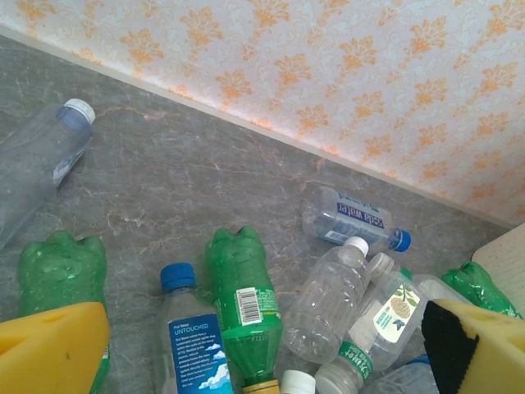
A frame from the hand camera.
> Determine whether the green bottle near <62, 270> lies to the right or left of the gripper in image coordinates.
left
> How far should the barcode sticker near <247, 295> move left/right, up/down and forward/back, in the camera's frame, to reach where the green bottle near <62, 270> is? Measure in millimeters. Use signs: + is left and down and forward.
[+135, -33, -48]
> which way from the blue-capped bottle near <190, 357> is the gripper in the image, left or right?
right
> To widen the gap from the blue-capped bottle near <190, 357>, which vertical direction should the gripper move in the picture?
up
